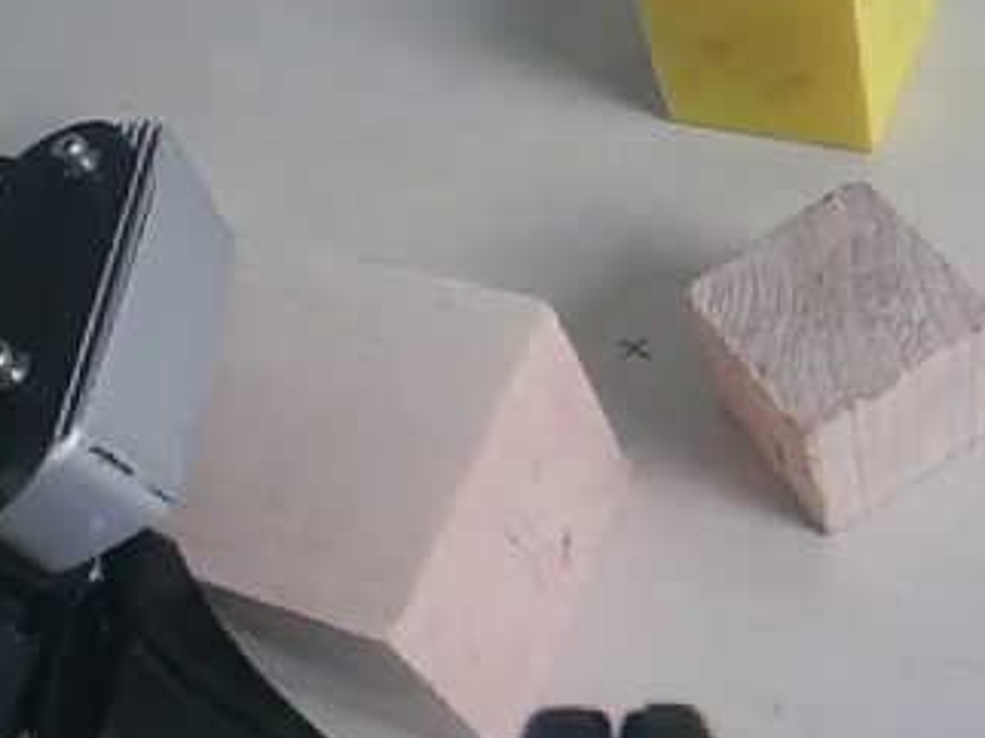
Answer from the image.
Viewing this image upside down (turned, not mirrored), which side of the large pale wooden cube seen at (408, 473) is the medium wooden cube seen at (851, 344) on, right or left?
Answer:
Left
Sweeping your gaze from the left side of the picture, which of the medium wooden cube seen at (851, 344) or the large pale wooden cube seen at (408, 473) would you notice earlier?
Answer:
The large pale wooden cube
